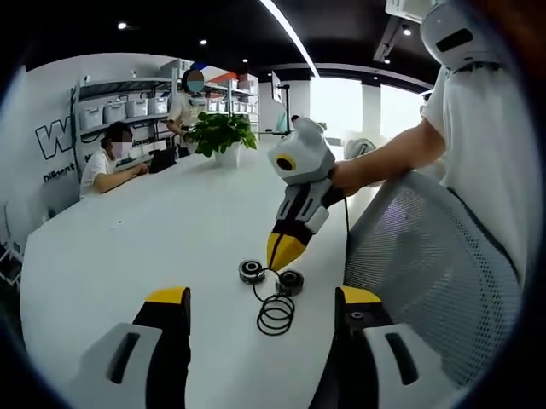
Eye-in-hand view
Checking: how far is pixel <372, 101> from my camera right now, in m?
4.194 m

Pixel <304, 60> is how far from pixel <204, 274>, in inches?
213.5 in

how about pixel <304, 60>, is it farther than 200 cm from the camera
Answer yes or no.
yes

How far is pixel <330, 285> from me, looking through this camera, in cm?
25.5 cm

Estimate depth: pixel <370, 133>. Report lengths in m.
4.600 m

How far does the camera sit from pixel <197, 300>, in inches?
9.0 in

